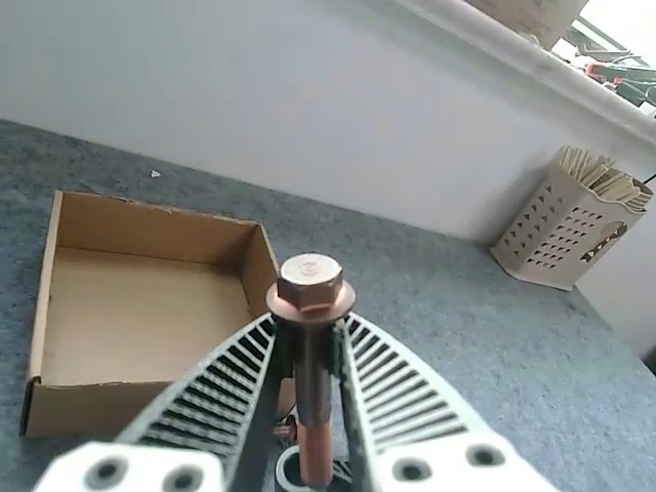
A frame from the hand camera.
how far away is the spot at pixel column 32, row 220 from the copper bolt near column 311, row 289
Measure in centimeters. Leave out the unit. -> 32.1
Which is nearer to us in this shot, the spot at pixel column 303, row 50 or the spot at pixel column 97, row 334? -> spot at pixel column 97, row 334
Give me the direct distance from the spot at pixel column 199, row 186 to the box near column 144, row 298. Measure in centimeters. Leave out the unit. -> 18.0
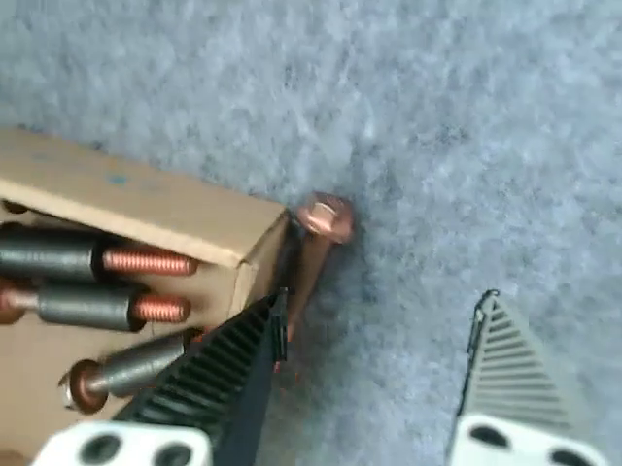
how far away is the copper bolt near column 311, row 244 from the cardboard box near column 147, row 208
Measure in centimeters. Leave out the unit. -> 5.1
Which is nearer to us in this shot, the spot at pixel column 490, row 268 or the cardboard box near column 147, row 208? -> cardboard box near column 147, row 208
Give me the direct distance from the spot at pixel column 319, row 445 to the spot at pixel column 430, row 127. Measure in centimeters. Leave out the unit. -> 12.8
